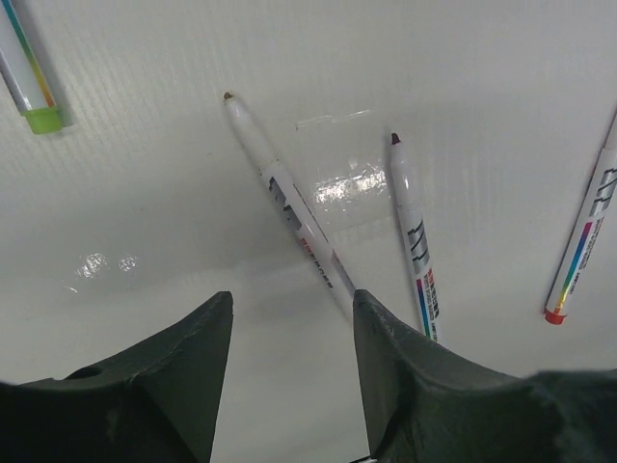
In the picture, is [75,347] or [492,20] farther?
[75,347]

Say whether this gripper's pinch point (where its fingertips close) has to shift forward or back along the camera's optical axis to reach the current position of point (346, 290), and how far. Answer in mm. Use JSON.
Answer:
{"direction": "forward", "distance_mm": 31}

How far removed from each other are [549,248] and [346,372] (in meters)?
0.129

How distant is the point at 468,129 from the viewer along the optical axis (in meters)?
0.159

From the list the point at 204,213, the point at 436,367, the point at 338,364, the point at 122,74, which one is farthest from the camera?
the point at 338,364

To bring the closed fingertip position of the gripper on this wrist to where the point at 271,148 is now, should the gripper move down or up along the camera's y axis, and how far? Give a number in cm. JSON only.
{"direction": "up", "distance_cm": 5.8}

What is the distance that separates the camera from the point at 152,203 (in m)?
0.145

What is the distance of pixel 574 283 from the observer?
20.2 cm

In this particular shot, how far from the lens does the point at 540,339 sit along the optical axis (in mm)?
229

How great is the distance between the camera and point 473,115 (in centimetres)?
15.7

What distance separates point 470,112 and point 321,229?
80mm

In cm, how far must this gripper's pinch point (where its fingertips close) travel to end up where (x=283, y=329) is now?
4.3

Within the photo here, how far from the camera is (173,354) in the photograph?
0.279ft

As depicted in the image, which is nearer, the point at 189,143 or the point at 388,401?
the point at 388,401

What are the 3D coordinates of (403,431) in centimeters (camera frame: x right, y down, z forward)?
(1.8, 4.0, 7.5)

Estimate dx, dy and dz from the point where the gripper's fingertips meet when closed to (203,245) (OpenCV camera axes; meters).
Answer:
(-0.038, -0.020, 0.009)

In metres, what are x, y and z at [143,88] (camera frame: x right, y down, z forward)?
(-0.059, -0.050, 0.128)

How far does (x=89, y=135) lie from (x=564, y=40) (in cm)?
18.8

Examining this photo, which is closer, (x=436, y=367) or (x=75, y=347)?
(x=436, y=367)

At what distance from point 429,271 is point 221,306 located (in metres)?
0.101

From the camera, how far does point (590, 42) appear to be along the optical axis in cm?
15.4

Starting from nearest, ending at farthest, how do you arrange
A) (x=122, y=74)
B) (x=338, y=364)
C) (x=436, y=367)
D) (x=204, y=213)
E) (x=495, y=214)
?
(x=436, y=367) < (x=122, y=74) < (x=204, y=213) < (x=495, y=214) < (x=338, y=364)

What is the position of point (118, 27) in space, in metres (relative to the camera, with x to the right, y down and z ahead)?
(-0.063, -0.067, 0.119)

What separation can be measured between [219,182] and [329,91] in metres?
0.055

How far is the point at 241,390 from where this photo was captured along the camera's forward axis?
0.196m

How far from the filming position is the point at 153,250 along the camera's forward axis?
0.504 ft

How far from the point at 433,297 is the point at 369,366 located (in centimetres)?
8.5
